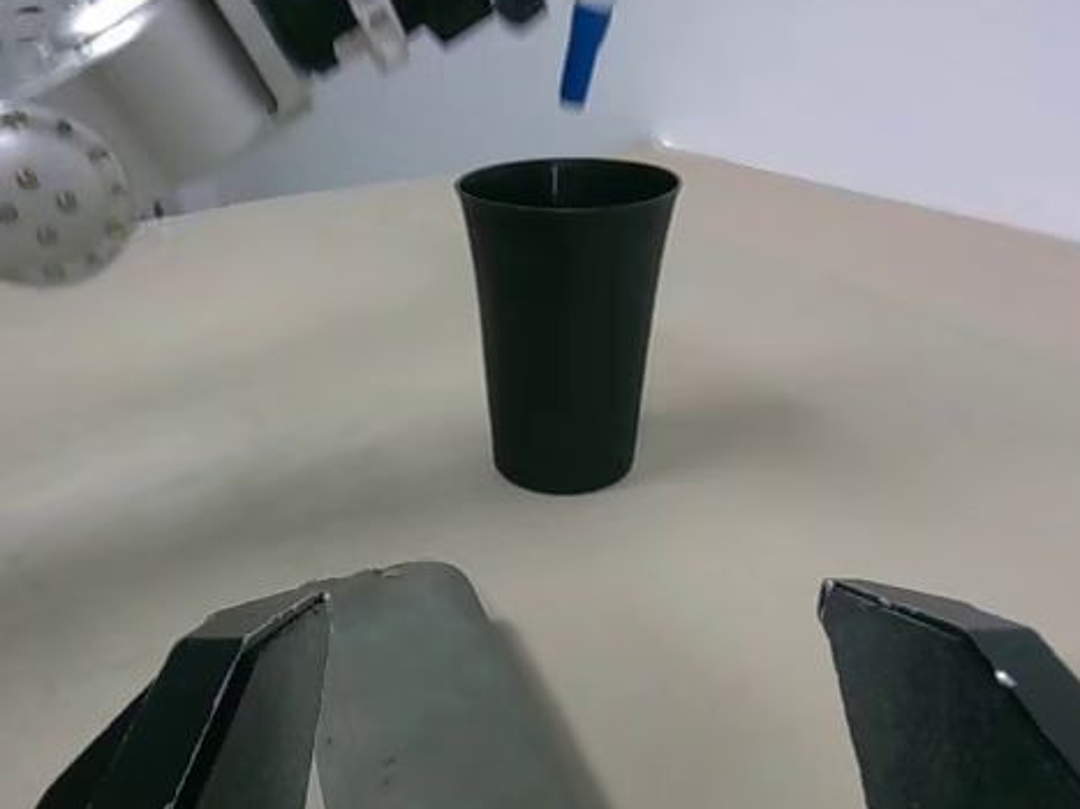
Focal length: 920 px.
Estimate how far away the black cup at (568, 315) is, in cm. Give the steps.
Physical size ≈ 12.6 cm
Endpoints: (568, 160), (568, 493)
Size in the image = 493 - 160 = 333 px
Distance = focal length × physical size / size in the image = 920 × 12.6 / 333 = 34.8 cm
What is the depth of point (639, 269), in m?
0.302
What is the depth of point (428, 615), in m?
0.254
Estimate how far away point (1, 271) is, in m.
0.254
